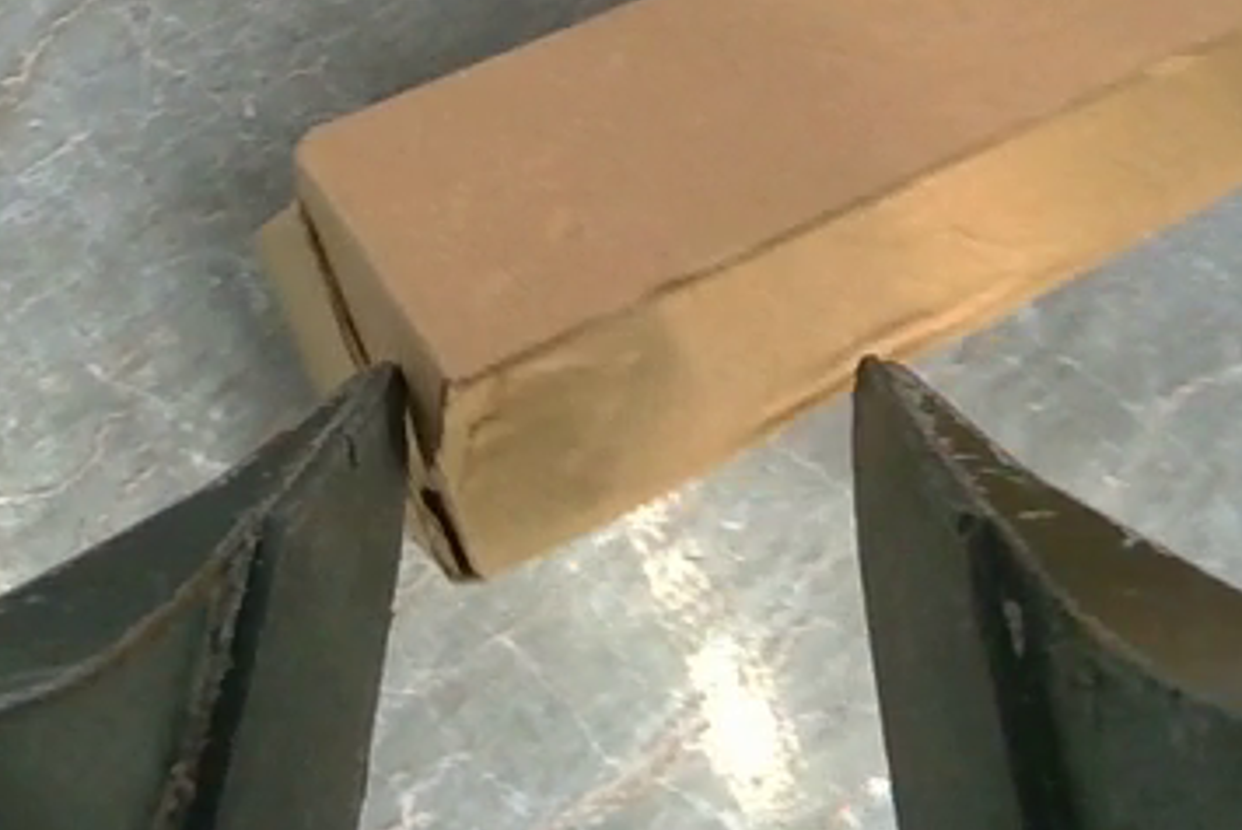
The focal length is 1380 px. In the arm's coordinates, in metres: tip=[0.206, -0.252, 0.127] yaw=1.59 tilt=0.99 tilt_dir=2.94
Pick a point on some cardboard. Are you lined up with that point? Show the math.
Cardboard: at (631, 239)
Spot straight below the gripper: (598, 403)
Gap right in the image ≈ 0.001 m
Gap up in the image ≈ 0.018 m
Image right, in the arm's axes = (cos(yaw), sin(yaw)) = (cos(1.59), sin(1.59)) = (-0.019, 1.000)
Image up, in the arm's axes = (-sin(yaw), cos(yaw)) = (-1.000, -0.019)
Move = gap right × image right + gap up × image up = 0.001 × (-0.019, 1.000) + 0.018 × (-1.000, -0.019) = (-0.018, 0.001) m
Target = tip + move = (0.206, -0.252) + (-0.018, 0.001) = (0.188, -0.251) m
Distance to move = √((-0.018)² + 0.001²) = 0.018 m
Lined up (within 0.02 m)? 0.018 < 0.02, so yes
